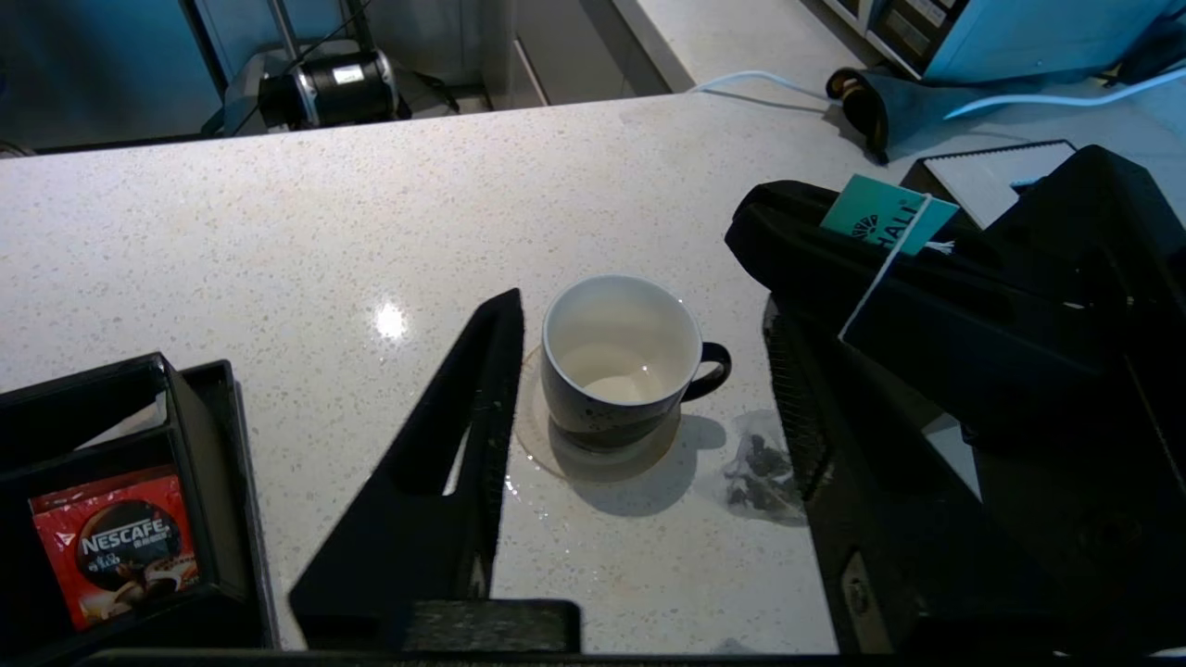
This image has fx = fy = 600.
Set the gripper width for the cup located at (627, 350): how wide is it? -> About 10.0 centimetres across.
